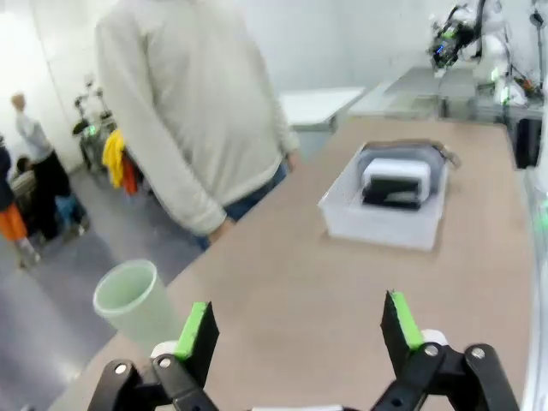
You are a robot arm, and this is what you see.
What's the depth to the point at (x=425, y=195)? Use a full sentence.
From where the picture was taken, the point at (x=425, y=195) is about 580 mm away.

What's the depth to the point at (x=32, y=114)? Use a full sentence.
From where the picture was taken, the point at (x=32, y=114) is about 3575 mm away.

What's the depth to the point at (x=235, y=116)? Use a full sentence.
From where the picture was taken, the point at (x=235, y=116) is about 700 mm away.

